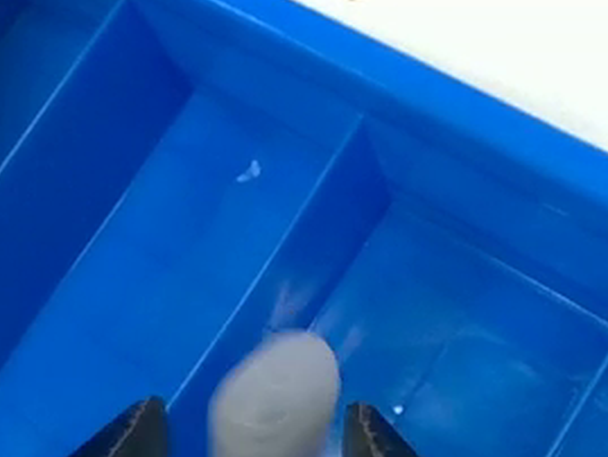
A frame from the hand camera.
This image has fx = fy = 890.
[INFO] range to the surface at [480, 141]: 0.21 metres
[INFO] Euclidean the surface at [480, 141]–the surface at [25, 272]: 0.15 metres
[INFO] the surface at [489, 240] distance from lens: 0.26 metres
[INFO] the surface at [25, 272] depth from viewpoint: 0.28 metres
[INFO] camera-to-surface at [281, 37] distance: 0.23 metres
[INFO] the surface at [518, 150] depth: 0.20 metres
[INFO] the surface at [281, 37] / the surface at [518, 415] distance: 0.12 metres
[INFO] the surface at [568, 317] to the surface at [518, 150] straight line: 0.08 metres
